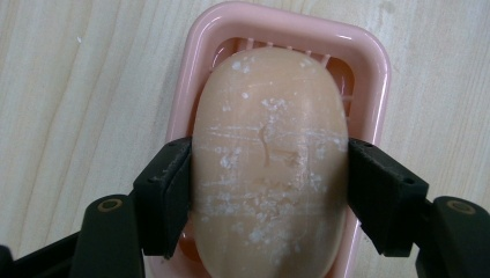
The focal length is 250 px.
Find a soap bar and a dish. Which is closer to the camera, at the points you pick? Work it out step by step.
Soap bar: pixel (269, 156), depth ~ 7.5 cm
Dish: pixel (370, 70), depth ~ 10.3 cm
Depths: 7.5 < 10.3
Answer: soap bar
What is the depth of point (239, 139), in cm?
7.6
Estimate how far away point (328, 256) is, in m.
0.080
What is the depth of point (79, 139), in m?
0.130
